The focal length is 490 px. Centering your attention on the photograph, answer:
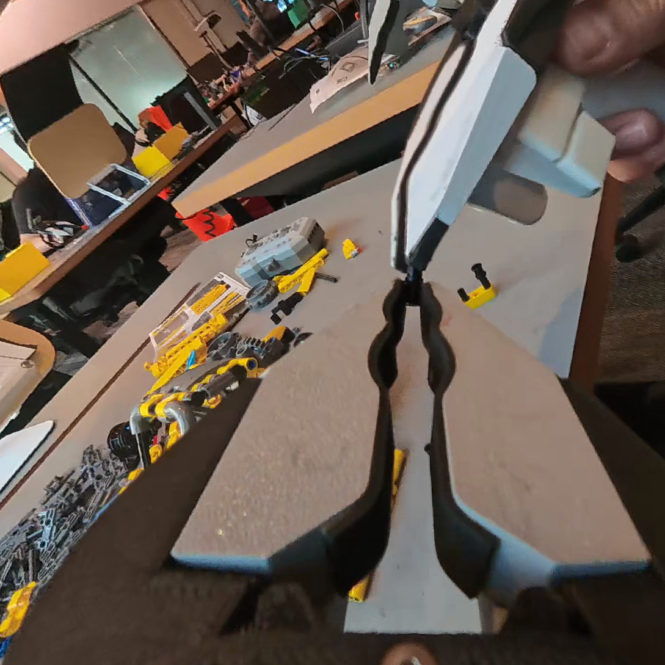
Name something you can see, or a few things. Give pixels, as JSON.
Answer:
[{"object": "small black pin", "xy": [411, 285]}]

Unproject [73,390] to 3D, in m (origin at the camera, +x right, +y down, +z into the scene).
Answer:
(-0.343, 0.080, 0.750)

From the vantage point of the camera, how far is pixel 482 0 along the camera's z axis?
0.17 meters

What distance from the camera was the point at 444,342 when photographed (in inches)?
4.00

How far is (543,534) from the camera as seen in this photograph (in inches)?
2.49

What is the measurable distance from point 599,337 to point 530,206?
0.11 metres

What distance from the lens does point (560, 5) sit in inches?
5.13

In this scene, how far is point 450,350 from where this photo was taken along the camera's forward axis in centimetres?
10.0

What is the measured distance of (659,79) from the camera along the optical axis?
169mm

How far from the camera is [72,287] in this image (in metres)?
2.11

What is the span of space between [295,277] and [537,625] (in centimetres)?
48.6

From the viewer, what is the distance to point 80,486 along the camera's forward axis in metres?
0.47

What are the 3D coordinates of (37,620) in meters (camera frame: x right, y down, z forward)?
(-0.033, 0.034, 0.065)
